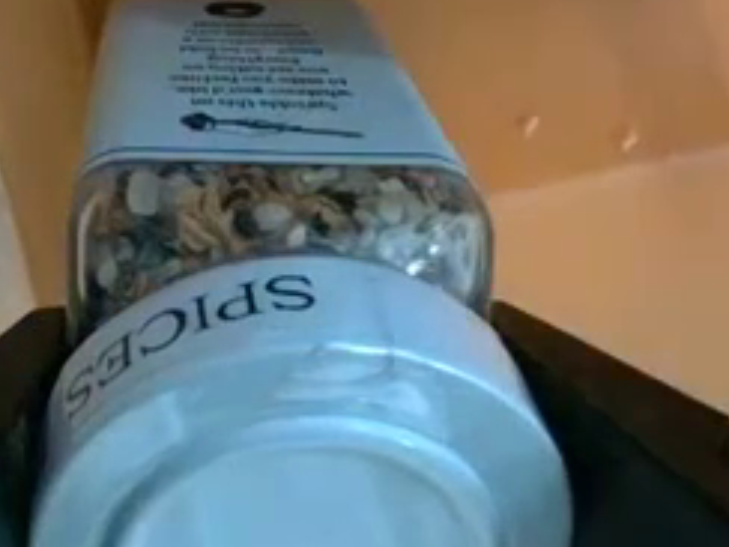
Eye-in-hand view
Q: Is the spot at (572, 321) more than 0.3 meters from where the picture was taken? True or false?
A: false
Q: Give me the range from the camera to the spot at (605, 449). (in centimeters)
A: 8.1 centimeters
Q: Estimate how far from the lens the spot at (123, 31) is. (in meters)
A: 0.132 meters
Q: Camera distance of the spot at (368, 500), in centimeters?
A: 8.1 centimeters
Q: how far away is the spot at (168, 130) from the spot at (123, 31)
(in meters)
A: 0.039 meters
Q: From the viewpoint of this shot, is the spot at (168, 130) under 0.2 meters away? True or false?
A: true
